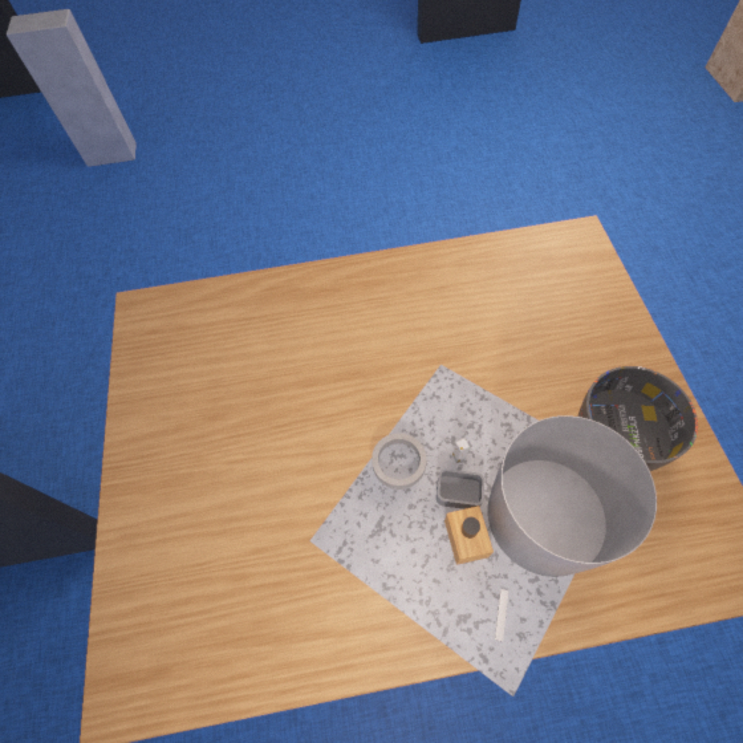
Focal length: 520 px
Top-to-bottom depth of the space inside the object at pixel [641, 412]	7.3 centimetres
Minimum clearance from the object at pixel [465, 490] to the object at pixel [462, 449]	2.4 centimetres
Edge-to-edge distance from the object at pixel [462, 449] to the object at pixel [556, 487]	6.2 centimetres
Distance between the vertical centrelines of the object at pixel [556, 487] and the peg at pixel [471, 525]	14.3 centimetres
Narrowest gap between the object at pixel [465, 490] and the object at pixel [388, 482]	2.6 centimetres
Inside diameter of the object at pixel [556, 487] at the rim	21.1 centimetres
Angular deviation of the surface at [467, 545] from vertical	89°
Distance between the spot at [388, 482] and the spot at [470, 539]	16.9 centimetres
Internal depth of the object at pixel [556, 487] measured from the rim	17.3 centimetres
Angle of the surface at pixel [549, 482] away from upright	90°
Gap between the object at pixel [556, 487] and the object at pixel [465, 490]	0.9 centimetres
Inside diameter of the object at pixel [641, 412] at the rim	17.4 centimetres
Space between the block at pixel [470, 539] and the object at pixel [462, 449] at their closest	9.5 centimetres
